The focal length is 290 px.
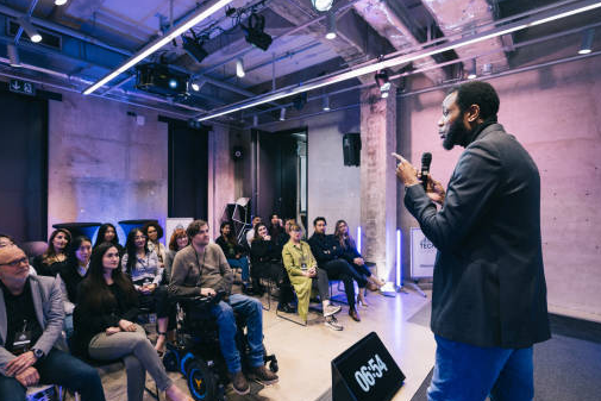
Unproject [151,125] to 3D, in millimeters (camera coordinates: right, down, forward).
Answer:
(-3627, -1818, 7036)

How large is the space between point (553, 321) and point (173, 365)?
4.83 m

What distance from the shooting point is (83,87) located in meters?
5.92

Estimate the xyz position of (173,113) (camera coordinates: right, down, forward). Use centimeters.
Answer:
(-326, -221, 739)

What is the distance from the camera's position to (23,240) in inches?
208

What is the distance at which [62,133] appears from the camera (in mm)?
5681

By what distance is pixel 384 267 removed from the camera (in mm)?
5551

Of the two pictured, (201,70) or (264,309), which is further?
(201,70)

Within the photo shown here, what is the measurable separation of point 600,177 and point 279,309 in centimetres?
494

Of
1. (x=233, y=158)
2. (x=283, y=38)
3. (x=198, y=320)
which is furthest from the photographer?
(x=233, y=158)

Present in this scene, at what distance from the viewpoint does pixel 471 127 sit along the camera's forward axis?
1.17 meters

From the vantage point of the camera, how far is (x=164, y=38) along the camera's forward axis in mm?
3408

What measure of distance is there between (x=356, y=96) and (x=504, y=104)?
2.80 meters

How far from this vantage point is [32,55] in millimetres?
4807

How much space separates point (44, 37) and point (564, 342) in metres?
8.08

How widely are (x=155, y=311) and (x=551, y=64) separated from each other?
21.2 ft

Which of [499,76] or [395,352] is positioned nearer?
[395,352]

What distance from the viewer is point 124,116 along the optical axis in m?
6.57

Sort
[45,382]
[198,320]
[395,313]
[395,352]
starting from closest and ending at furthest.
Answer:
[45,382]
[198,320]
[395,352]
[395,313]

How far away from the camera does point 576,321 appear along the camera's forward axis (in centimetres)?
410

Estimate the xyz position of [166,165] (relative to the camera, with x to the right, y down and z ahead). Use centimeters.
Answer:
(-338, -86, 725)

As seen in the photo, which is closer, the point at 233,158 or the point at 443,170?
the point at 443,170

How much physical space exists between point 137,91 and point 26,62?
1748 millimetres
